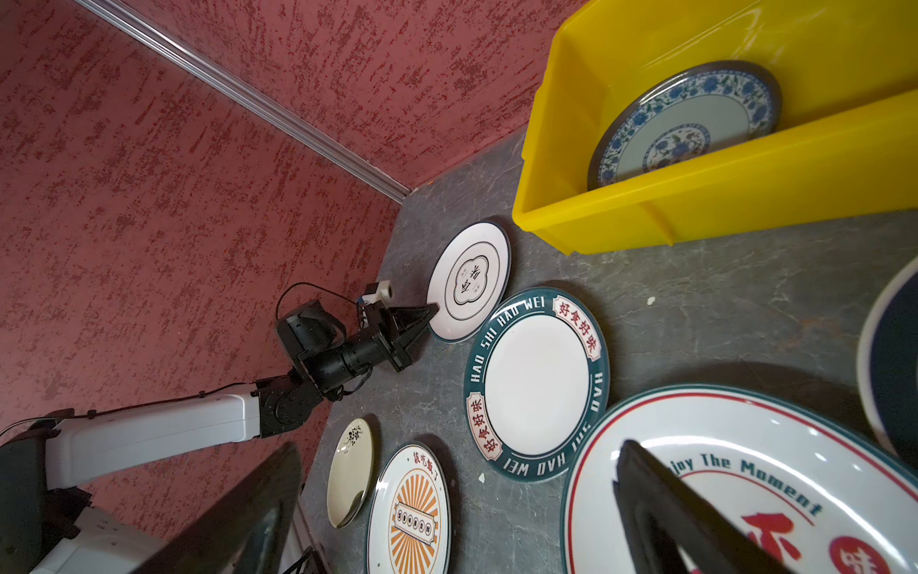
Which is the shorter reach from the fingertips, the yellow plastic bin at (830,168) or the white plate at (470,276)?
Answer:
The yellow plastic bin
move needed by the fingertips to reach the blue-floral plate at (715,106), gripper frame
Answer:
Right by 228 mm, up by 90 mm, forward by 255 mm
